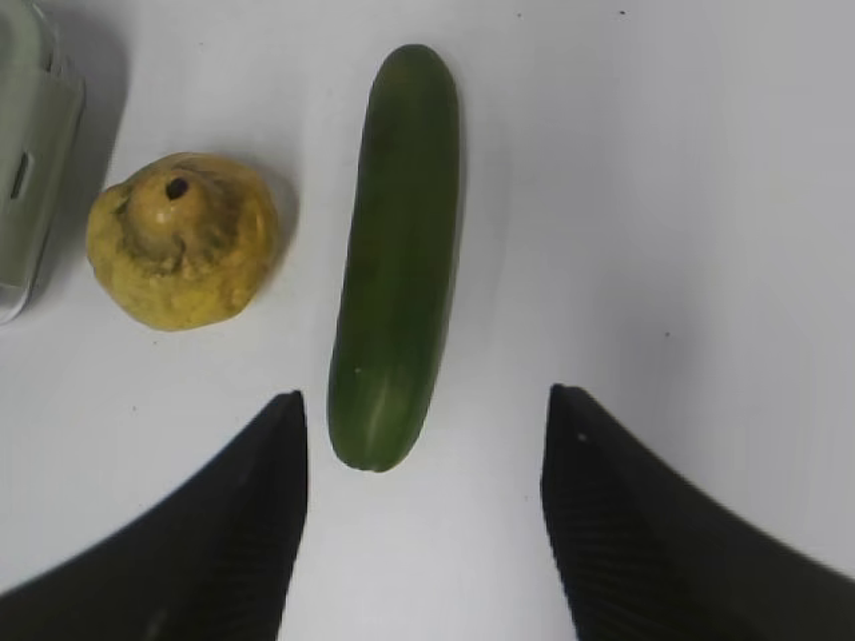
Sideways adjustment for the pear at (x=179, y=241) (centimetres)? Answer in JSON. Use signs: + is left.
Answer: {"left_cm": 8.1}
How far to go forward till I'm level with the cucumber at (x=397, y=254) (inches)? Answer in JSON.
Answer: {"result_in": 5.3}
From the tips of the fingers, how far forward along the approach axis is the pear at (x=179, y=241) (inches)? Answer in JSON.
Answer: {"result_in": 4.5}
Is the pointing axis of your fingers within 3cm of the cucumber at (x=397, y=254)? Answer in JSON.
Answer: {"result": true}
